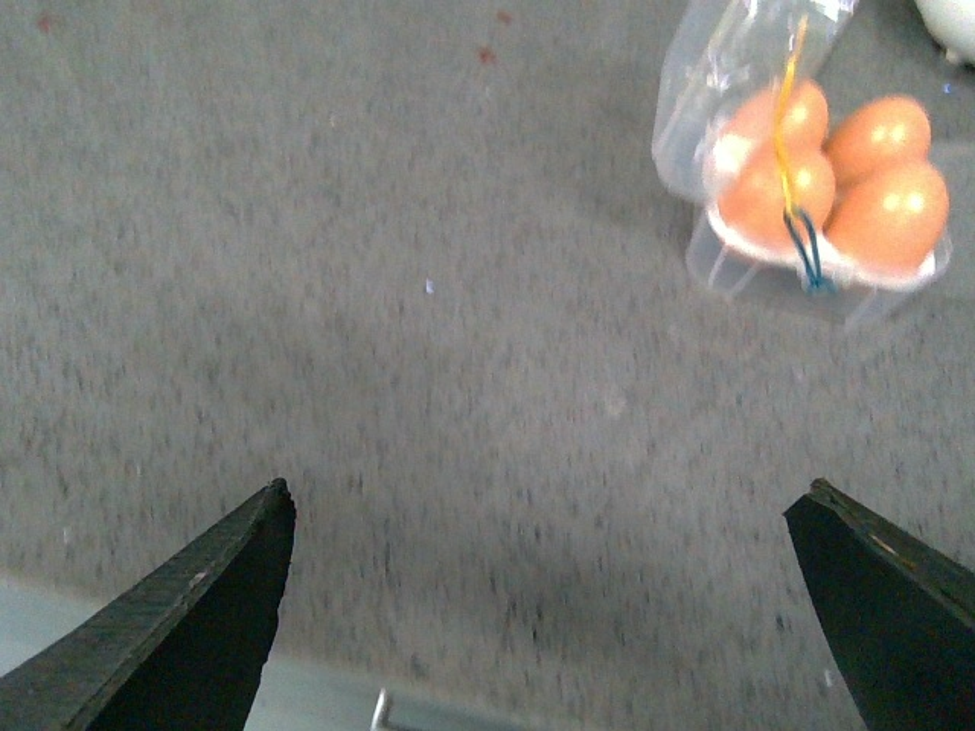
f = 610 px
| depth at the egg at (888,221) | 23.3 centimetres |
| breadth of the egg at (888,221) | 3.7 centimetres |
